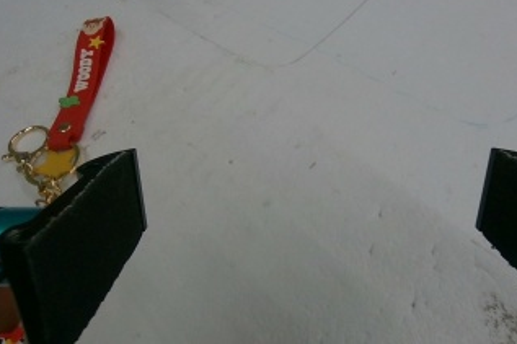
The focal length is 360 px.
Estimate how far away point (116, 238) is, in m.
0.079
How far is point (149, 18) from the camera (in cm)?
26.9
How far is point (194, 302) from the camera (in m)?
0.155
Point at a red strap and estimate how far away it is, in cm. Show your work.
Pixel: (93, 46)
Opposite edges: (70, 80), (98, 89)
Size in pixels = √((98 − 70)² + (89 − 80)²) = 29 px
True size ≈ 1.9 cm
Distance from the camera = focal length × true size / size in pixels = 360 × 1.9 / 29 = 23.6 cm
